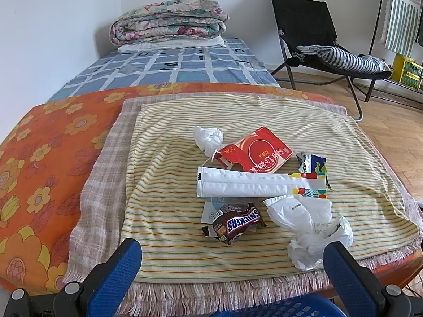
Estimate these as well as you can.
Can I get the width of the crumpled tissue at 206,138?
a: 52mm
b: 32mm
a

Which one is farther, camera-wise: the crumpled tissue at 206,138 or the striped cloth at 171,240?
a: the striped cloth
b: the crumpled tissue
b

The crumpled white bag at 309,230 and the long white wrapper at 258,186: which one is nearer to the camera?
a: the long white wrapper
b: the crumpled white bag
b

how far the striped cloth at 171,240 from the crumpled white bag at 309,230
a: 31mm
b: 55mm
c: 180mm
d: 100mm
c

